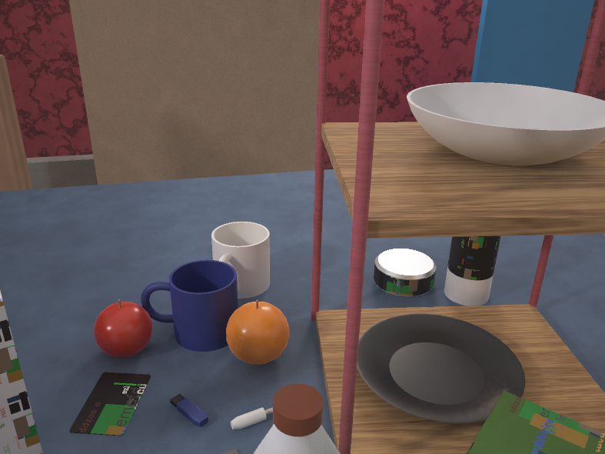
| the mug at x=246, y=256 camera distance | 713 mm |
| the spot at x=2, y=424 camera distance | 428 mm |
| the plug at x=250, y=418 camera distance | 531 mm |
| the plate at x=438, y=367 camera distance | 592 mm |
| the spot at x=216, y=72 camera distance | 1714 mm |
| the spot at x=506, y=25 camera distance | 2425 mm |
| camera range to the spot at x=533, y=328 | 665 mm |
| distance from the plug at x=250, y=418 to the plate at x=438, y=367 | 209 mm |
